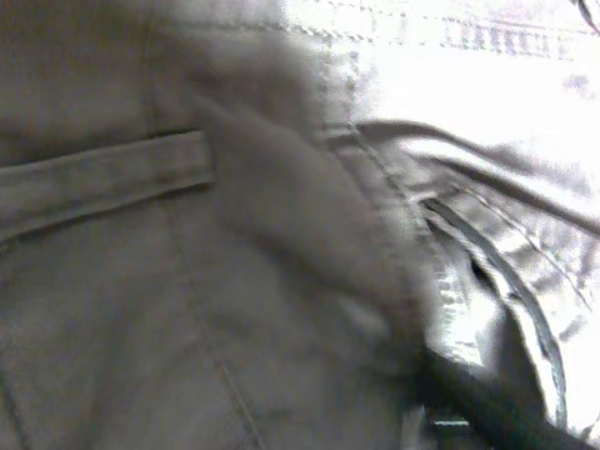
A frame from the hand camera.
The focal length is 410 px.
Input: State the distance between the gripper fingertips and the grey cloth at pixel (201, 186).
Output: That's about 47mm.
